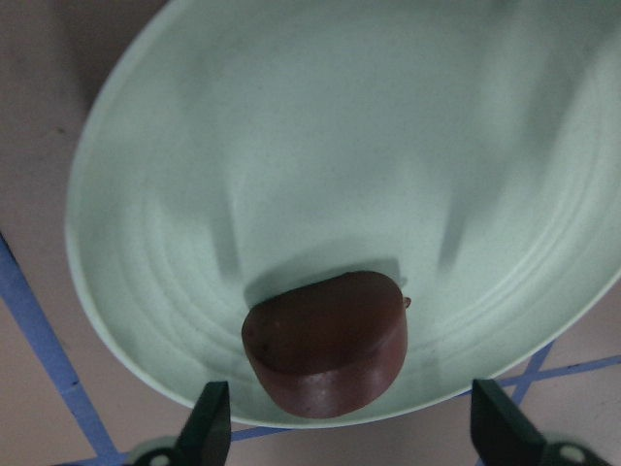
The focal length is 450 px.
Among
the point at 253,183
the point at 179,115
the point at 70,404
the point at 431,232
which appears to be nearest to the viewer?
the point at 179,115

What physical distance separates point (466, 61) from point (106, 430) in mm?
219

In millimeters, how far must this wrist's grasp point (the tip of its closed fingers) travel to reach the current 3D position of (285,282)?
47

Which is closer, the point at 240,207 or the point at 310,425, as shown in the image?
the point at 240,207

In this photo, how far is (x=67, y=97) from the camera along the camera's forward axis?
0.390 feet

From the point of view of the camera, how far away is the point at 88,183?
0.111 meters

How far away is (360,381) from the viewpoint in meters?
0.150

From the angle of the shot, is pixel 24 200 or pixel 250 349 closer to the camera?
pixel 24 200

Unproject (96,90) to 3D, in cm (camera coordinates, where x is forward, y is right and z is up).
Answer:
(12.0, -5.8, 3.8)

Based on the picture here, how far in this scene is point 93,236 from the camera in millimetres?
122

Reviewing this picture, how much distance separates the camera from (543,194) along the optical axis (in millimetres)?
173

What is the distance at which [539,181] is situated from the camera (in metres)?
0.169

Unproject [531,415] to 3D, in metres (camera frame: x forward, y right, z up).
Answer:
(0.305, 0.147, -0.125)

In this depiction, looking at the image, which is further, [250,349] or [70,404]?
[70,404]

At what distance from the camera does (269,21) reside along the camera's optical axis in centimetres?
11.5

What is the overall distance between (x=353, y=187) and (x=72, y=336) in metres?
0.121

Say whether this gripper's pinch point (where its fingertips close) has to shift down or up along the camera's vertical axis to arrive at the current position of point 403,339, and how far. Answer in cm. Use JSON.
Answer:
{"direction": "up", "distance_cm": 2.0}

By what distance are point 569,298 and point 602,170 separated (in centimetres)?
5.9

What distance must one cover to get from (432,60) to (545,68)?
39 millimetres

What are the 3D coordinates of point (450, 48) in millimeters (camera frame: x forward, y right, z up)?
(131, 40, 54)

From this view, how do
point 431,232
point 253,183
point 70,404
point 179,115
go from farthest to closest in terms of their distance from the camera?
point 70,404 → point 431,232 → point 253,183 → point 179,115

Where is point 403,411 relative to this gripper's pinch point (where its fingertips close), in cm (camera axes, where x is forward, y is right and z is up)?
(4.0, 2.8, -2.2)

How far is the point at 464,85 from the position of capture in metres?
0.140

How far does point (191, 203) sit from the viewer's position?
0.469ft

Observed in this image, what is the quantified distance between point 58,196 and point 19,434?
133mm

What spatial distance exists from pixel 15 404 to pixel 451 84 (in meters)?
0.212

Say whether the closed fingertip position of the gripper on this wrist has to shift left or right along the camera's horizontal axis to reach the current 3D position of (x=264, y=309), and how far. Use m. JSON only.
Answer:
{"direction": "left", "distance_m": 0.031}
